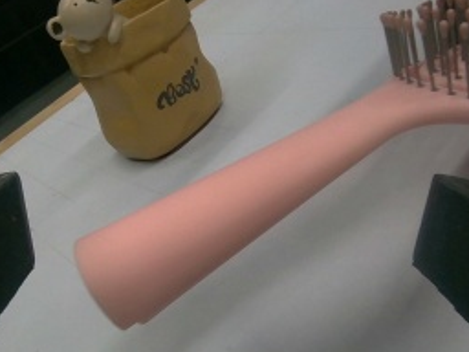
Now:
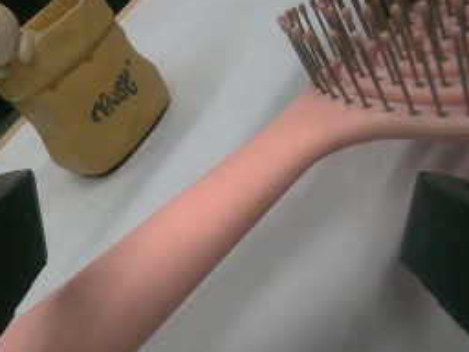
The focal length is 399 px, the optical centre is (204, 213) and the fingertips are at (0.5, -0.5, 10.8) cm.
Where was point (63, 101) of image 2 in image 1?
[135, 84]
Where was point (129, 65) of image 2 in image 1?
[196, 62]
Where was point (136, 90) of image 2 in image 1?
[198, 87]
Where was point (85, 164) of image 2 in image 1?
[139, 146]
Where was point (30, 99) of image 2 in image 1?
[104, 77]
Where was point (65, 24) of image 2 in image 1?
[152, 15]
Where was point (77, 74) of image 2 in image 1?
[153, 61]
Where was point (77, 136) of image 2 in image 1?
[140, 119]
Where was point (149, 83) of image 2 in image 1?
[209, 83]
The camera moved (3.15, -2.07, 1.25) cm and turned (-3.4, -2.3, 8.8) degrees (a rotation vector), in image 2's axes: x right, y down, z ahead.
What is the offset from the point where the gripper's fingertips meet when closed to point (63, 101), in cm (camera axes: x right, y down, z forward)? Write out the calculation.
Same point in image 1: (135, 84)
Lens distortion: small
With the camera's turn undone = (135, 84) rotated by (3.4, 2.3, -8.8) degrees = (129, 70)
Shift in x = 129 - 63 = 66 px
Pixels from centre = 129 - 204 = -75 px
Depth = (focal length × move right - pixels from centre × move ahead) / shift = (399 × 3.15 - (-75) × 1.25) / 66 = (1256.85 - (-93.75)) / 66 = 1350.6 / 66 = 20.5 cm
Right of the camera = (x - centre x) × depth / focal length = (63 - 204) × 20.5 / 399 = -7.2 cm
Down from the camera = (y - centre y) × depth / focal length = (101 - 213) × 20.5 / 399 = -5.8 cm
Offset = (right, down, depth) - fingertips = (-7.2, -5.8, 20.5) - (0.5, -0.5, 10.8) = (-7.7, -5.3, 9.7) cm
Between the fingers? no
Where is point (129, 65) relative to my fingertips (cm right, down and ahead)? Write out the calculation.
Same point in image 1: (196, 62)
Lens distortion: small
With the camera's turn undone = (196, 62) rotated by (3.4, 2.3, -8.8) degrees = (187, 36)
Shift in x = 187 - 129 = 58 px
Pixels from centre = 187 - 204 = -17 px
Depth = (focal length × move right - pixels from centre × move ahead) / shift = (399 × 3.15 - (-17) × 1.25) / 58 = (1256.85 - (-21.25)) / 58 = 1278.1 / 58 = 22.0 cm
Right of the camera = (x - centre x) × depth / focal length = (129 - 204) × 22.0 / 399 = -4.1 cm
Down from the camera = (y - centre y) × depth / focal length = (65 - 213) × 22.0 / 399 = -8.2 cm
Offset = (right, down, depth) - fingertips = (-4.1, -8.2, 22.0) - (0.5, -0.5, 10.8) = (-4.6, -7.7, 11.2) cm
Between the fingers? no
